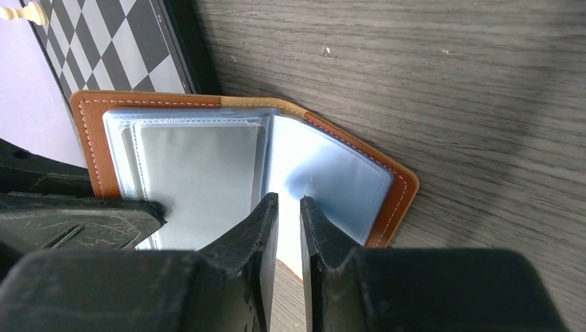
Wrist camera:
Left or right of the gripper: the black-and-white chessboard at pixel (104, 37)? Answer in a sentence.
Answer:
Aligning the TCP with the black-and-white chessboard at pixel (104, 37) requires a shift to the left.
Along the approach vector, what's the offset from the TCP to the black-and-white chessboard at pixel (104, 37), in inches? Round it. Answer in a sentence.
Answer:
The axial distance from the jaws to the black-and-white chessboard at pixel (104, 37) is 5 inches.
